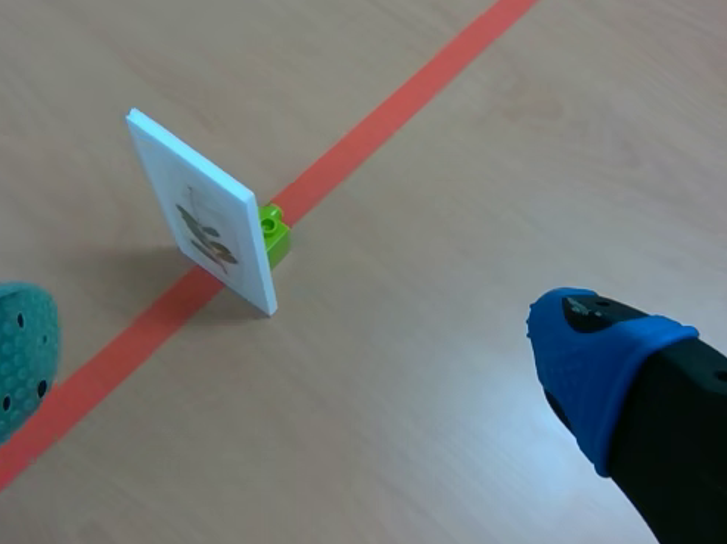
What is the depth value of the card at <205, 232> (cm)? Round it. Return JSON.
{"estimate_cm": 26}
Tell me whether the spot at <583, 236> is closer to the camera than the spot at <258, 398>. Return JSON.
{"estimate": false}
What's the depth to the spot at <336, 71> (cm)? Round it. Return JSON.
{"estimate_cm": 36}
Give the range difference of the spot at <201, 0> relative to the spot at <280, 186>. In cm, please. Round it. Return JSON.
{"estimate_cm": 6}
